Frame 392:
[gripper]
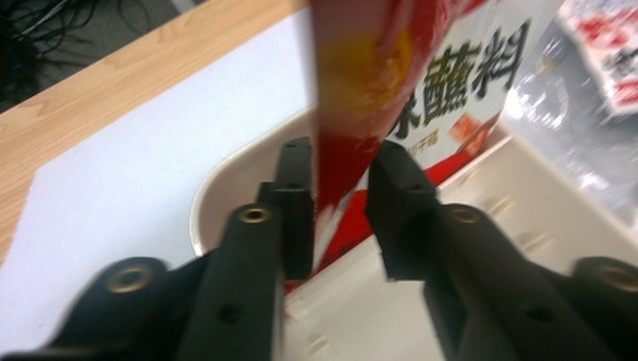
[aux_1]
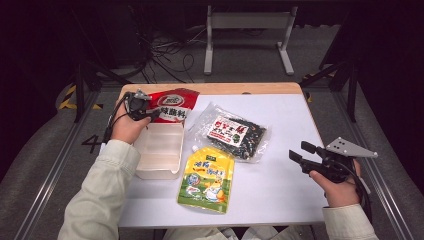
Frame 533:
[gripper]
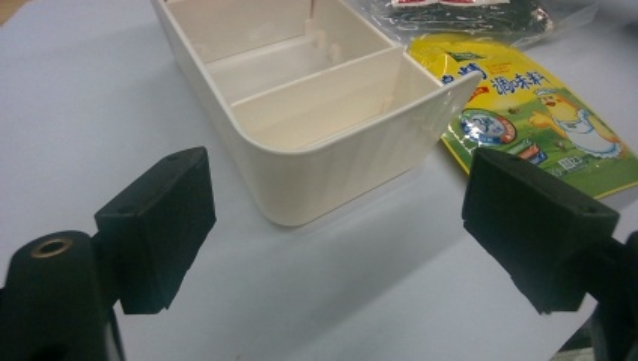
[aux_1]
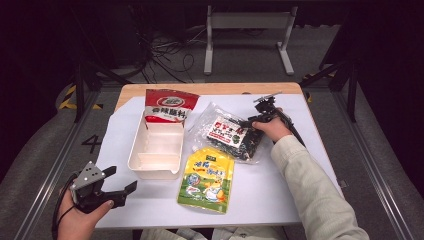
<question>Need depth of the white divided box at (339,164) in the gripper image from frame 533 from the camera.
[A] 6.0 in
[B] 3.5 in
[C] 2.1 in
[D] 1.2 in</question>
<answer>[A]</answer>
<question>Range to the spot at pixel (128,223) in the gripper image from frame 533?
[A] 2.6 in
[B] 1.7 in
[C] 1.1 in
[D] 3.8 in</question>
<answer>[A]</answer>
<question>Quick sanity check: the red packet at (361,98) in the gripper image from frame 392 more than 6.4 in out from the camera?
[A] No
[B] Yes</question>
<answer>[A]</answer>
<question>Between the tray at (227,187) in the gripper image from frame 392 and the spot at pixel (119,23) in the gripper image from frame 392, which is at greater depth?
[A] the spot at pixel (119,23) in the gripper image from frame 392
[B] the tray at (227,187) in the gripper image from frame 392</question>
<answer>[A]</answer>
